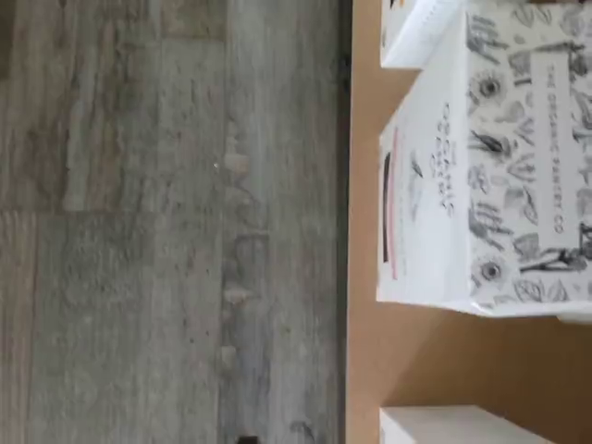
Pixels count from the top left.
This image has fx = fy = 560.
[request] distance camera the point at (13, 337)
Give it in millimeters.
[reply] 429
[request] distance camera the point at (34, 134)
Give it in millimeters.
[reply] 450
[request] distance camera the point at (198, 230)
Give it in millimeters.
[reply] 451
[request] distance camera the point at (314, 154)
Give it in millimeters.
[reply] 468
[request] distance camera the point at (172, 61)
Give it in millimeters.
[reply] 467
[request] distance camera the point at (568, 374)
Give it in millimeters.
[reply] 381
